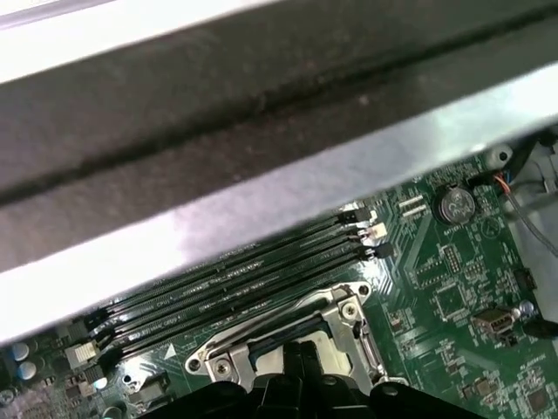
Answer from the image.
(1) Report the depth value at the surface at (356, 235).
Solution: Maybe 17.9 centimeters.
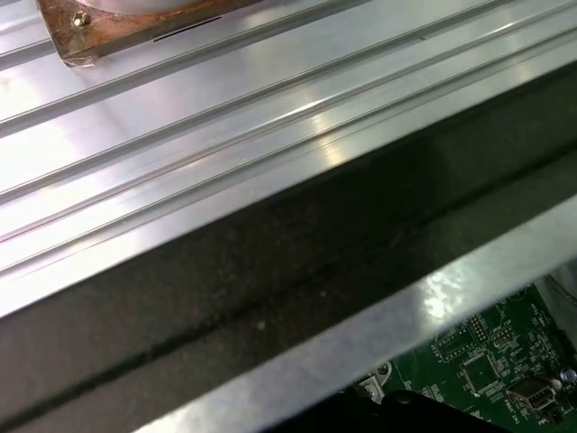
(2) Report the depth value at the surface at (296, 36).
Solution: Maybe 22.6 centimeters.
